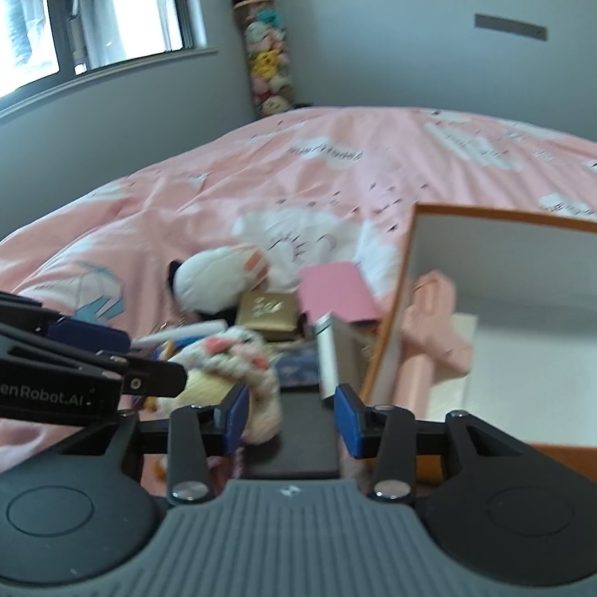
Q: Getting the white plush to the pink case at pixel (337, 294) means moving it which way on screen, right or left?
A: Right
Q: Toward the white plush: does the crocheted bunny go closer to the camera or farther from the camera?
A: Farther
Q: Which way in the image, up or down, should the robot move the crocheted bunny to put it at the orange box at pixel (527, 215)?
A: Up
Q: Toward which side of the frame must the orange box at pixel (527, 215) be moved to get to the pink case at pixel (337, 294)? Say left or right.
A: Left
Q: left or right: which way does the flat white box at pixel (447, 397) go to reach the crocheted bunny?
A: Left
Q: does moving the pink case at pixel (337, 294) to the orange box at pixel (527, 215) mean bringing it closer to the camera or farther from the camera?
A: Closer
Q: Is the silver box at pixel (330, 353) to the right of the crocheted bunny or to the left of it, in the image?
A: Right
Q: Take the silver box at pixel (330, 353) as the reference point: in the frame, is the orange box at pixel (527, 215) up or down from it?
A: Up
